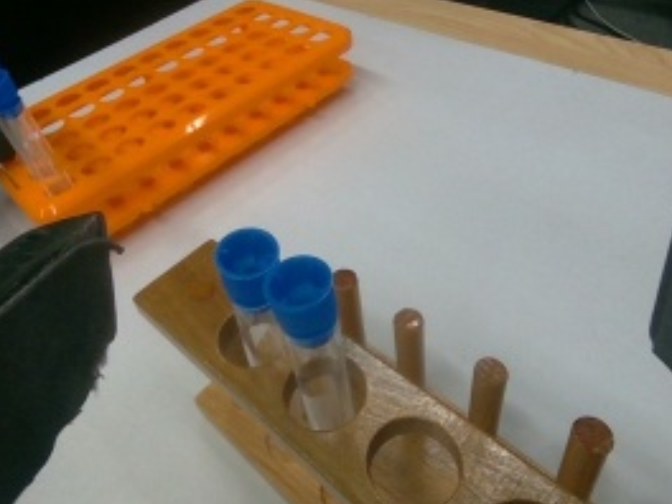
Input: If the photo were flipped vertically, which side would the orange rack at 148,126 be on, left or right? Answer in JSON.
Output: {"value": "left"}
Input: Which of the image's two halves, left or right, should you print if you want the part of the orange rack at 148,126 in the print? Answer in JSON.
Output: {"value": "left"}
